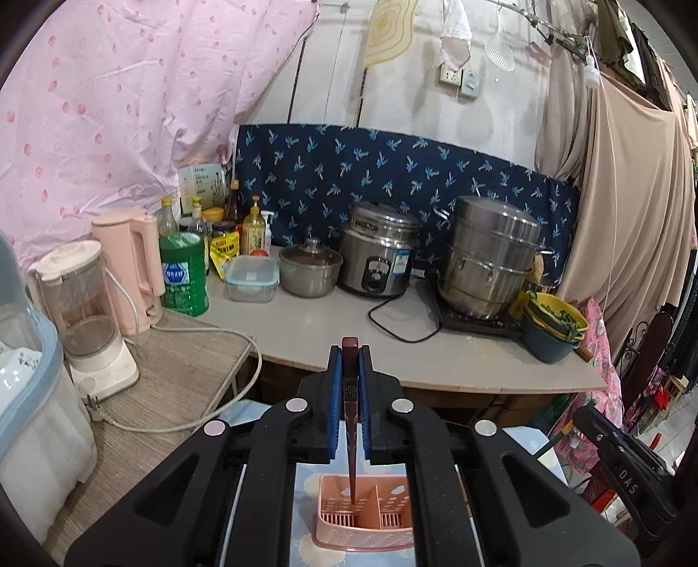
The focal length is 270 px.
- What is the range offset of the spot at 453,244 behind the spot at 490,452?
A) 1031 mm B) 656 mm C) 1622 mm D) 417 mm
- B
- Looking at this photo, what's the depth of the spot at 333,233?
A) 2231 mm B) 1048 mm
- B
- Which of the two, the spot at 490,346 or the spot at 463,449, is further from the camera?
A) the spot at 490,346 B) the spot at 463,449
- A
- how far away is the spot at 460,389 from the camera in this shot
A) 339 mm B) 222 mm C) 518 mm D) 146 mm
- C
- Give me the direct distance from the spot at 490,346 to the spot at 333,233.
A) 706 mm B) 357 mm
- A
